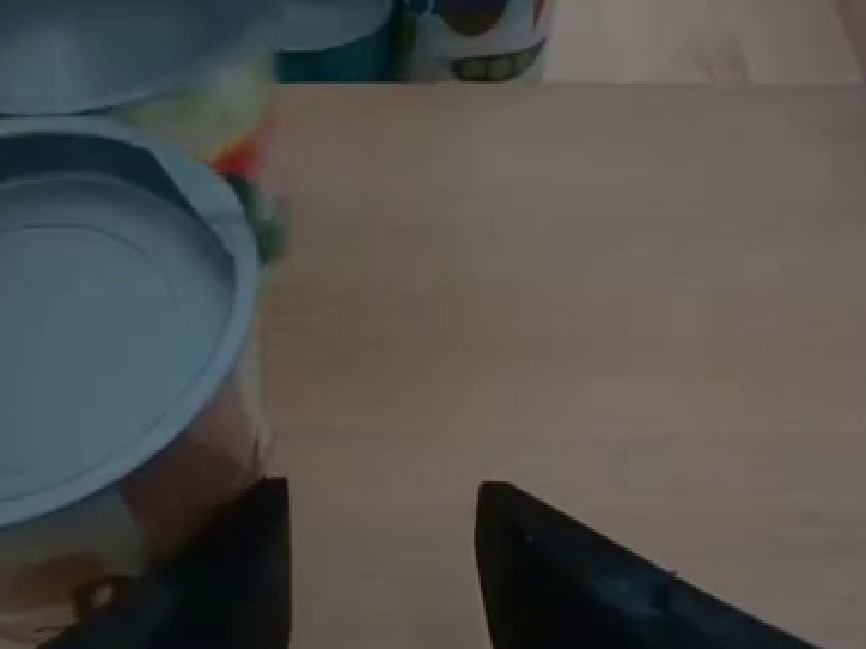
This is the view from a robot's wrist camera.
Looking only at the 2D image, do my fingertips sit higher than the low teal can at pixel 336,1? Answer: No.
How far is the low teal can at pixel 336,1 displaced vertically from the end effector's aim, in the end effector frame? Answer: Shift 0.091 m up to line up.
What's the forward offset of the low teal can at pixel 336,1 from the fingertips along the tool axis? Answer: About 0.199 m.
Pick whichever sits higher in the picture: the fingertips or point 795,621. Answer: The fingertips are higher in the picture.
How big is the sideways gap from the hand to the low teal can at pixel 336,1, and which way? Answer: 0.008 m left, roughly.
